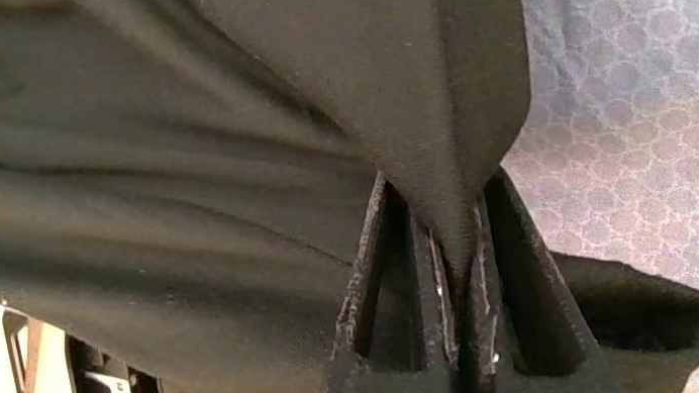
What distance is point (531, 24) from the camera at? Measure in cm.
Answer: About 16 cm.
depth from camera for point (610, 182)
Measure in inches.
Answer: About 6 in.
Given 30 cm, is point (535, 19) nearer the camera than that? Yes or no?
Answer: Yes.
